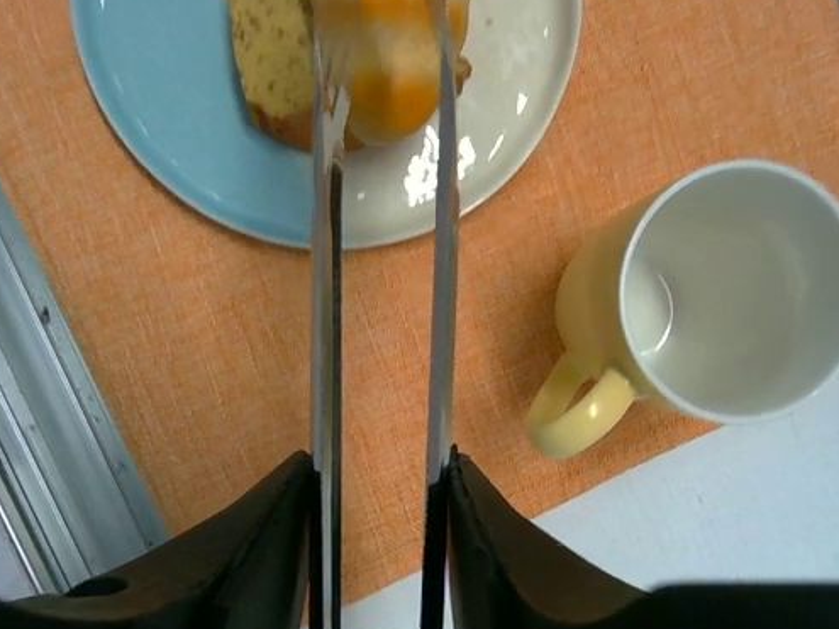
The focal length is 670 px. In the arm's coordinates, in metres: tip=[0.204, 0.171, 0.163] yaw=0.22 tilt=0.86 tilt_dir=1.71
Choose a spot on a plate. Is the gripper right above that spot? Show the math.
Plate: pixel (155, 34)
Going straight down, the gripper lands at: (365, 420)
Offset right in the image ~ -0.087 m
Offset up in the image ~ 0.159 m
Image right, in the arm's axes = (cos(yaw), sin(yaw)) = (cos(0.22), sin(0.22)) = (0.976, 0.218)
Image up, in the arm's axes = (-sin(yaw), cos(yaw)) = (-0.218, 0.976)
Move = offset right * image right + offset up * image up = -0.087 * (0.976, 0.218) + 0.159 * (-0.218, 0.976) = (-0.120, 0.136) m
Goal = tip + move = (0.204, 0.171) + (-0.120, 0.136) = (0.084, 0.307) m
Length of the move = sqrt((-0.120)**2 + 0.136**2) = 0.181 m
Lined up (within 0.02 m)? 0.181 >= 0.02, so no
